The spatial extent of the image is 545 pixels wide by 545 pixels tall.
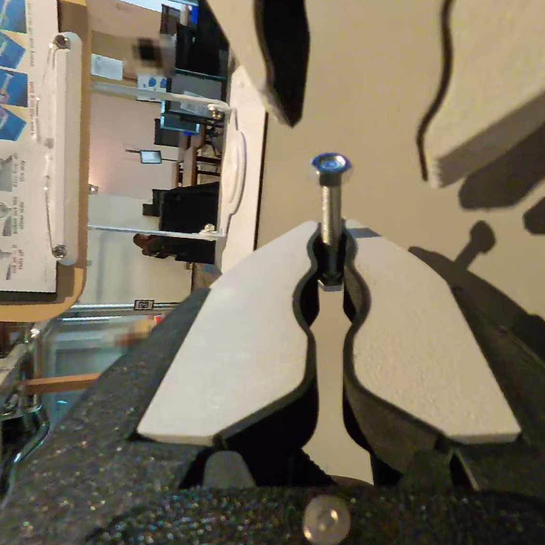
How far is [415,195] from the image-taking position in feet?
0.479

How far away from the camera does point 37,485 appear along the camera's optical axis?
6.4 centimetres

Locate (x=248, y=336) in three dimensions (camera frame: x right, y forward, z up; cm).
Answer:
(-0.4, 8.5, -1.4)

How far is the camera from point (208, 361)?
0.263ft

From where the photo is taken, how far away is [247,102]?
38.5 cm

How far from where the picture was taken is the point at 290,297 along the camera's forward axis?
0.094 meters

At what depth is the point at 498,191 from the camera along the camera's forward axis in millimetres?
108

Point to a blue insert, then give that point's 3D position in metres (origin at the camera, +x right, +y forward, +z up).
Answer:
(331, 165), at (0.016, 0.098, 0.028)

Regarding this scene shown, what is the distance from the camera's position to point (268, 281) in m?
0.100

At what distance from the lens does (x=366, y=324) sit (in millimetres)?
84

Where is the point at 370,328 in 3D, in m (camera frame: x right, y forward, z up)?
(0.022, 0.083, -0.012)

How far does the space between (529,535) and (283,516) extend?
3.2 centimetres

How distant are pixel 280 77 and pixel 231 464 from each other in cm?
7.4
